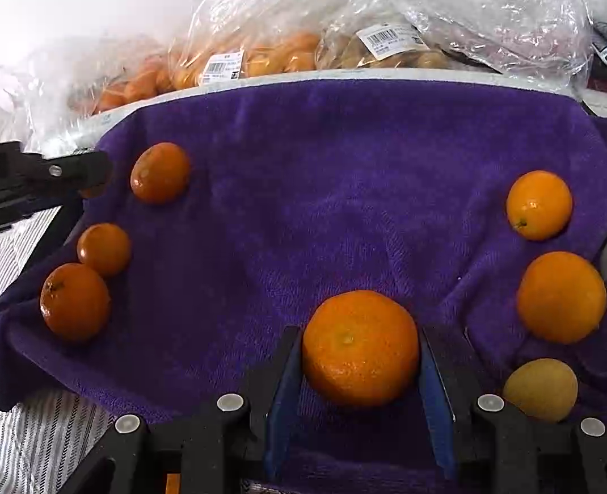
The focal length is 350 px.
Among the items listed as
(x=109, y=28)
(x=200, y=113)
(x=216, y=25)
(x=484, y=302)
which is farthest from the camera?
(x=109, y=28)

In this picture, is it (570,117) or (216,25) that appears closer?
(570,117)

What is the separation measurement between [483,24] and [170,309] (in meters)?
0.27

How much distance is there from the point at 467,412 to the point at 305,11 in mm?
338

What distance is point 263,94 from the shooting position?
0.727 feet

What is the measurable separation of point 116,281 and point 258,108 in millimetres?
142

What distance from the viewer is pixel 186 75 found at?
32.6cm

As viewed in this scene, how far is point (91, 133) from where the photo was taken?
31.1 centimetres

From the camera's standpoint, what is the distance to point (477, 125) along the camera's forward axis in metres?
0.17

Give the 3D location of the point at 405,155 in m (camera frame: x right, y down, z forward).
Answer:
(0.057, -0.052, 0.187)

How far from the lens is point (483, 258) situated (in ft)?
0.44

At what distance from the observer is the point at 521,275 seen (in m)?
0.12

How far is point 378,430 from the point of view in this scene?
0.352 feet

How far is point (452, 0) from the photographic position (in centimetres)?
20.2

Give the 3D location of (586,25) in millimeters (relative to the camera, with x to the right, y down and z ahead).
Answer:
(177, -149, 137)

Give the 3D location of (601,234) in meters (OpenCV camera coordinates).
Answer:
(0.123, -0.006, 0.107)

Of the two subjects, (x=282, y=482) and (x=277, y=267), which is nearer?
(x=282, y=482)

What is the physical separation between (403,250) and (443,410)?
8.1 centimetres

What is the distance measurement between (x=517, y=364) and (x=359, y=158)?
137 millimetres

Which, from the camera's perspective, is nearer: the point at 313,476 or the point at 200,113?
the point at 313,476

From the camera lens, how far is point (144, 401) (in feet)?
0.34

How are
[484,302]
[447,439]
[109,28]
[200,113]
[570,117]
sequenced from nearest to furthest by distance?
[447,439] < [484,302] < [570,117] < [200,113] < [109,28]

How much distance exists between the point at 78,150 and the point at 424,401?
0.41 m
